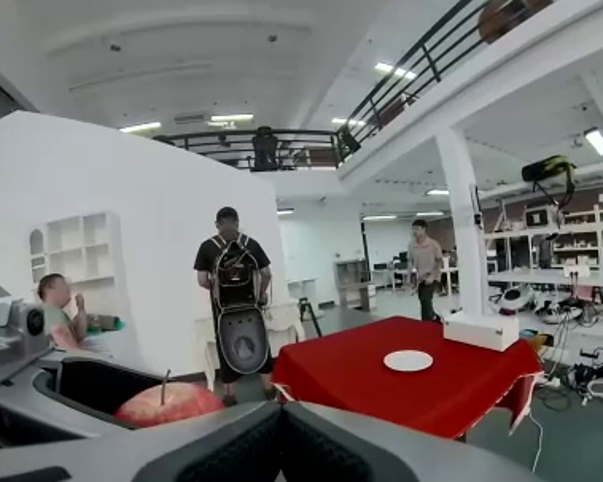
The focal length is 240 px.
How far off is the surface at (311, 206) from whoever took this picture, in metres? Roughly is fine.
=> About 5.72 metres.
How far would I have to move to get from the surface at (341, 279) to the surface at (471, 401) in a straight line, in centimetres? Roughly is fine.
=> Somewhere around 519 centimetres.
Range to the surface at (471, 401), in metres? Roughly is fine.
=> The camera is 0.45 metres from the surface at (471, 401).
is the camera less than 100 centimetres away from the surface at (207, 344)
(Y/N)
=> N
